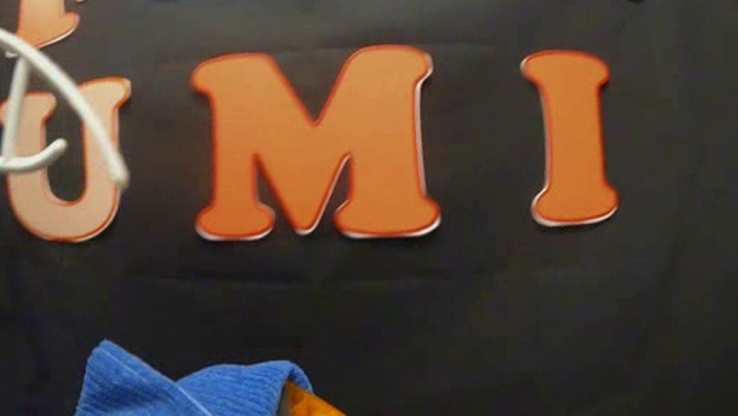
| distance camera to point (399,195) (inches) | 27.6 |
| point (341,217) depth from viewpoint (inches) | 27.7 |
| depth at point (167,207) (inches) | 27.5 |
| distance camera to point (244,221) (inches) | 27.6 |
